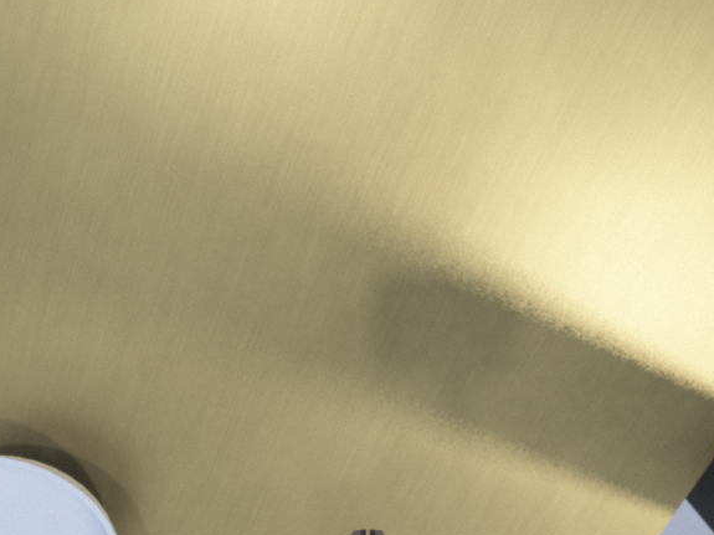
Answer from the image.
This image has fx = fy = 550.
How far is point (152, 204) from me, looking through this camera? Answer: Approximately 9.0 inches
Distance from camera to the bowl seen at (35, 519): does it exceed 4.3 inches? Return a boolean. Answer: True
Tell me how far into the scene point (638, 395) sits, measured from the camera. Answer: Approximately 10.0 inches
23 inches — is point (582, 272) closer than that to the camera? Return a boolean. Answer: True
